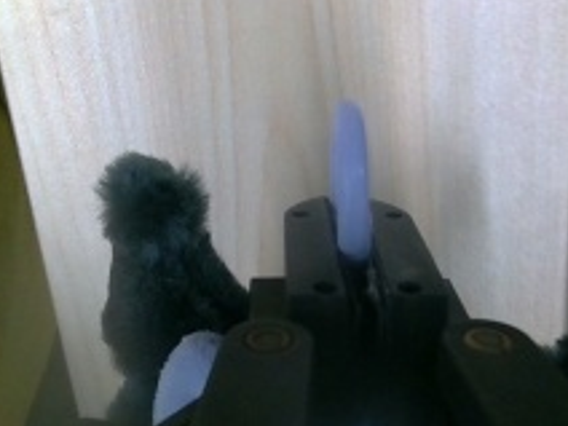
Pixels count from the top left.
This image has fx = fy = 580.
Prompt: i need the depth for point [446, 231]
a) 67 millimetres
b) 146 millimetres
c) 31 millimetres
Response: b

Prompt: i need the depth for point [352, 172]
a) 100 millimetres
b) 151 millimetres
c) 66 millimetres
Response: a

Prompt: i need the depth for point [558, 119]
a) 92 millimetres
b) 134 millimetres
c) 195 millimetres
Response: b

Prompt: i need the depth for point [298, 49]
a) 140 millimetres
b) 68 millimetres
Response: a

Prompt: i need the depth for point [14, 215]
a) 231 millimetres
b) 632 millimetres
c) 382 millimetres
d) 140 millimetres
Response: a

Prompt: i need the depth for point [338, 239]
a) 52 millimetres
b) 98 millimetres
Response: b

